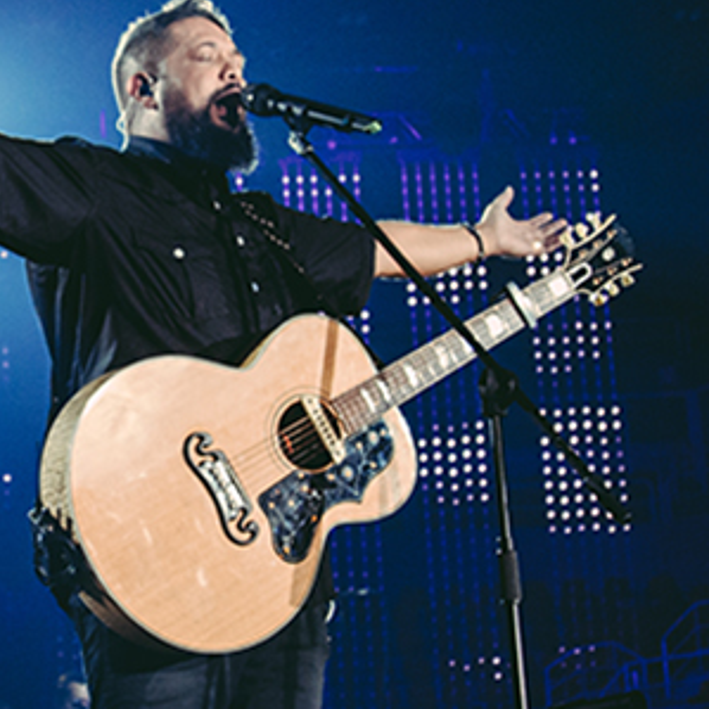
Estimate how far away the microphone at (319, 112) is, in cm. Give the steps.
Edge pixels: (240, 92), (375, 134)
Actual span parallel to the image plane ≈ 30.1 cm
Span in pixels = √((375 − 240)² + (134 − 92)²) = 141 px
Focal length ≈ 1200 px
Distance = focal length × actual span / span in pixels = 1200 × 30.1 / 141 = 256.2 cm
